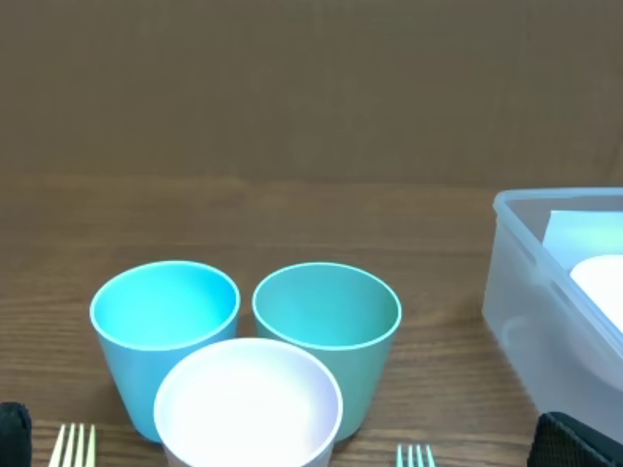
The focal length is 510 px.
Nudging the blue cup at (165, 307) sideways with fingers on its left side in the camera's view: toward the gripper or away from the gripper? toward the gripper
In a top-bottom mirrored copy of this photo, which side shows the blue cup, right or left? left
